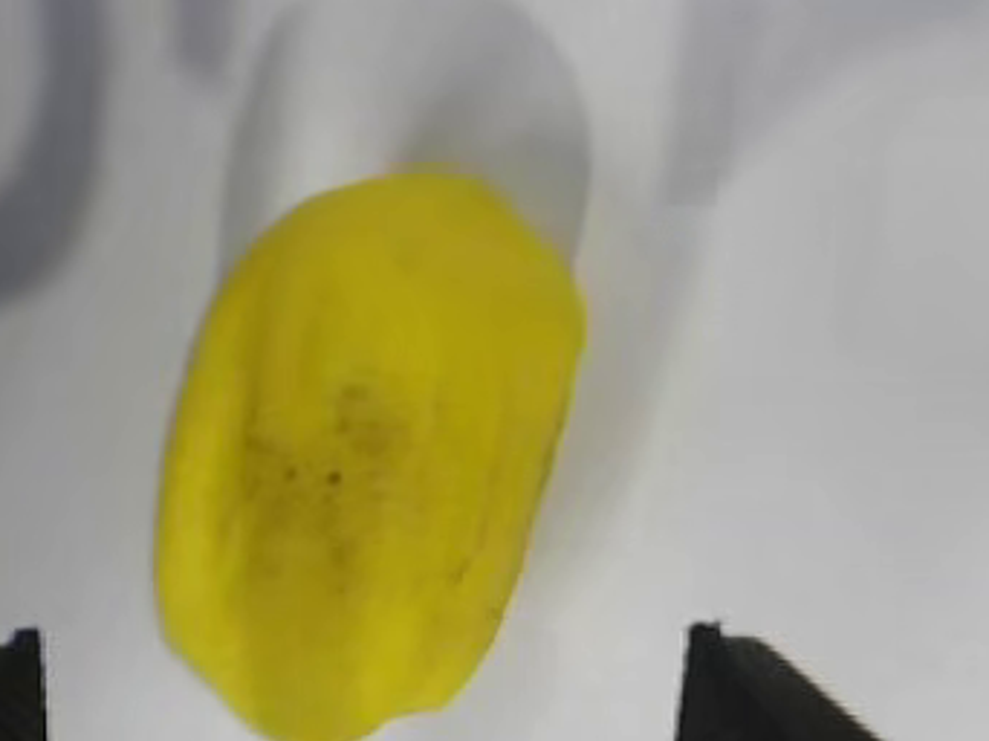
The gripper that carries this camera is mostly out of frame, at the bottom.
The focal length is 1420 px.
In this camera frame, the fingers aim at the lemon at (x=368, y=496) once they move up.
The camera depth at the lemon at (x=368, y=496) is 0.13m.
